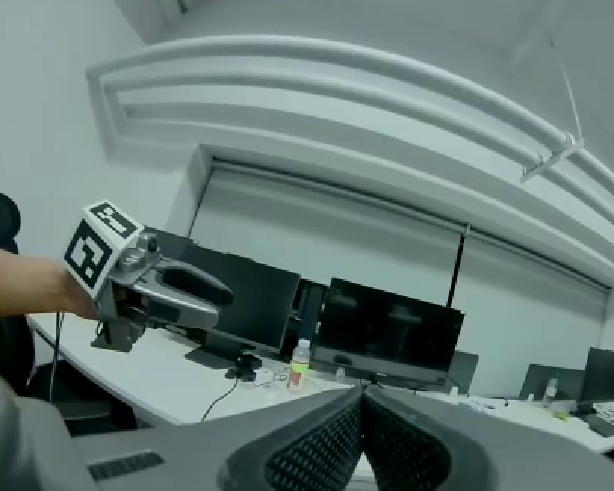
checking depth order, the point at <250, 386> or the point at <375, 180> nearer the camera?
The point at <250, 386>
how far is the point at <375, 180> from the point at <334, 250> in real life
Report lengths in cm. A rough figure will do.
47 cm
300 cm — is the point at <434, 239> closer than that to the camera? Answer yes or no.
Yes
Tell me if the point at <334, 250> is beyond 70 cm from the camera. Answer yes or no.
Yes
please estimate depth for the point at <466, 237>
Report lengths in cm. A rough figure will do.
125 cm
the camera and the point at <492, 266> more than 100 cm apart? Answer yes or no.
Yes
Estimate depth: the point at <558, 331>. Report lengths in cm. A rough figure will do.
99 cm
